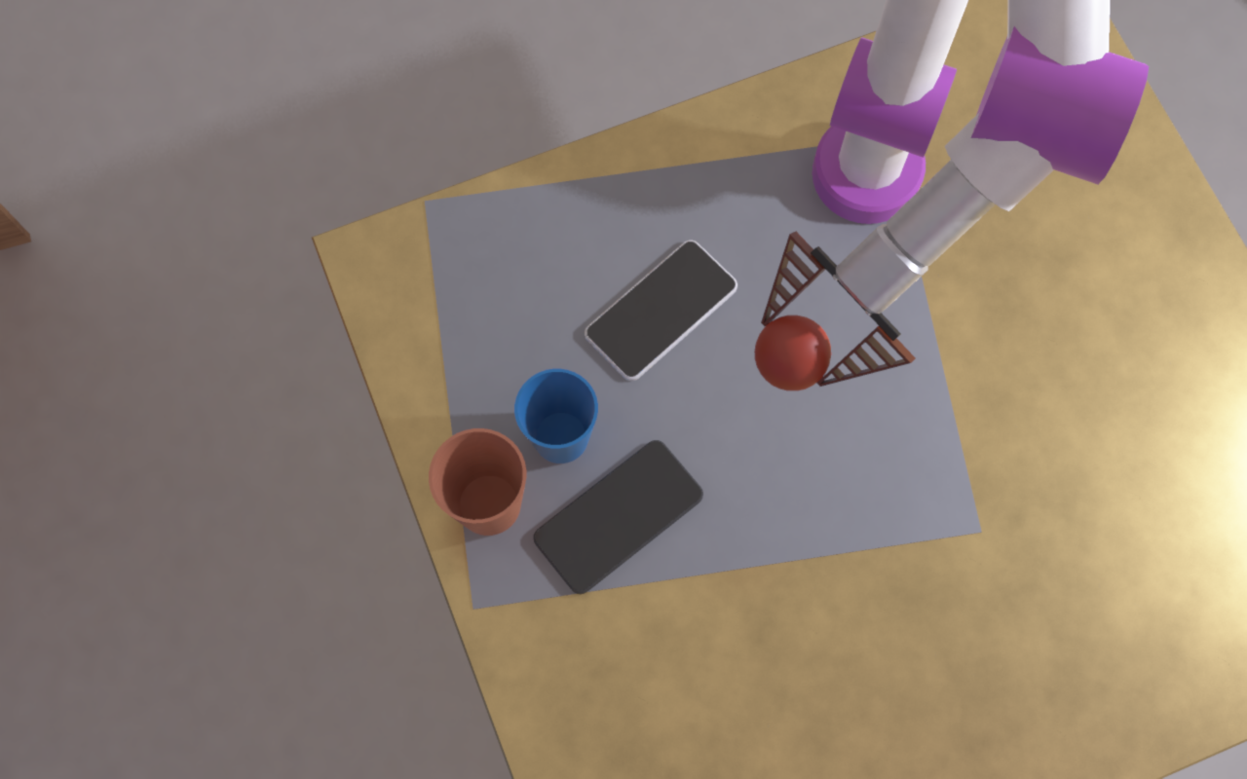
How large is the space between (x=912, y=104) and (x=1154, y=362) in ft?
1.195

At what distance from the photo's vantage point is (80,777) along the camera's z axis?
1.980 meters

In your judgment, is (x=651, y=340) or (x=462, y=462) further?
(x=651, y=340)

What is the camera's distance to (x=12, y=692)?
2017 millimetres

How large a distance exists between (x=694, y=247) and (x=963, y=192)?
18.42 inches

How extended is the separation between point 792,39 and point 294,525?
111.2 centimetres

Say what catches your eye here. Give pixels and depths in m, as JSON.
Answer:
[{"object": "phone", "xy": [618, 516], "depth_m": 1.318}]

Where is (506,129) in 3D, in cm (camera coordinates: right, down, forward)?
(-18.9, -41.8, 229.4)

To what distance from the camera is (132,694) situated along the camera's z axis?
2.015 metres

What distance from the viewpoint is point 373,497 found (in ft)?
6.902

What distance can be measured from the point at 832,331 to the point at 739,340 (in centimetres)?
9.0

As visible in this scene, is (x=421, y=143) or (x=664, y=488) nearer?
(x=664, y=488)

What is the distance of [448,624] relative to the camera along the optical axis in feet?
6.707

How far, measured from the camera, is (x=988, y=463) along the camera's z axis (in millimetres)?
1342

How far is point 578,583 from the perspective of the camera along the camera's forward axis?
1.298 m

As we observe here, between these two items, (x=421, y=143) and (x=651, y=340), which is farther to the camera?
(x=421, y=143)

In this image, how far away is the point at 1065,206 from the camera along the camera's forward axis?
142.4cm

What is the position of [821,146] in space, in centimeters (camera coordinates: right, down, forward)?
(19.5, -23.9, 140.6)
